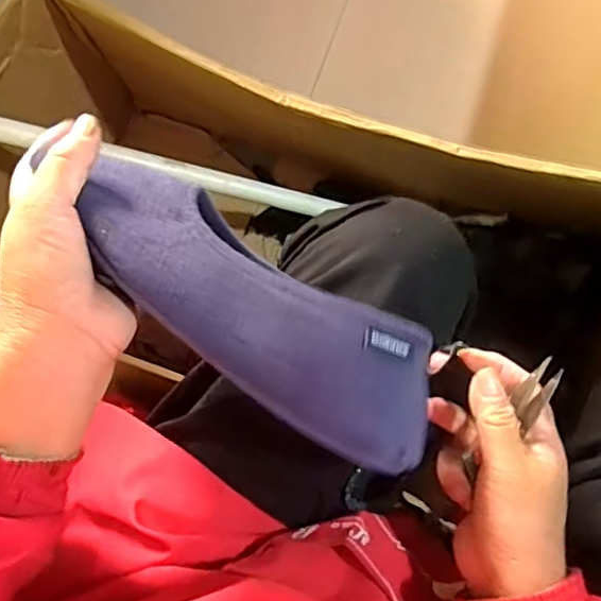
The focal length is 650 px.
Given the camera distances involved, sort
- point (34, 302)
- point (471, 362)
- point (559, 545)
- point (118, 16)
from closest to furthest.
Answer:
point (34, 302) < point (559, 545) < point (471, 362) < point (118, 16)

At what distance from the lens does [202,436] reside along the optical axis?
0.43 metres

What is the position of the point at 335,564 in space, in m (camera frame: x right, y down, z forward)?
(0.021, 0.161, 0.394)

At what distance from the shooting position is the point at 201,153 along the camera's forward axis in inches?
35.71

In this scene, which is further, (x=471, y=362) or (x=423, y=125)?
(x=423, y=125)

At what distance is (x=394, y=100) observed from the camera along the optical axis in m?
0.93

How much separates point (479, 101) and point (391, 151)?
0.651 feet

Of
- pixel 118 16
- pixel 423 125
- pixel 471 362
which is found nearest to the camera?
pixel 471 362

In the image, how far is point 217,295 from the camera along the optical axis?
1.073 ft

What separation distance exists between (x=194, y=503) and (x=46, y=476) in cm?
10.3

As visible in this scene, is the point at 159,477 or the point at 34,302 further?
the point at 159,477

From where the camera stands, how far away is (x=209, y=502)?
1.317ft

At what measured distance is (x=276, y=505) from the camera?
16.44 inches

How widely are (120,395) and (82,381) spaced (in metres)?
0.29

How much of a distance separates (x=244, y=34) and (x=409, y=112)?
26.5 cm

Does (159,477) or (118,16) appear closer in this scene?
(159,477)

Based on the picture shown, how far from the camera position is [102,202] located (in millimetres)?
335

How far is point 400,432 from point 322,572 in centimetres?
11.7

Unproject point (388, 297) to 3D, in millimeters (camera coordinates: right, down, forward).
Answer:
(57, -2, 419)

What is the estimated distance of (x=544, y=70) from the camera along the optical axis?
976 mm

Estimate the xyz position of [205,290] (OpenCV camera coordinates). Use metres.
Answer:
(-0.048, -0.005, 0.326)

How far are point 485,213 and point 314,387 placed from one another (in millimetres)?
545

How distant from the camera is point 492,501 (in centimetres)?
35.7
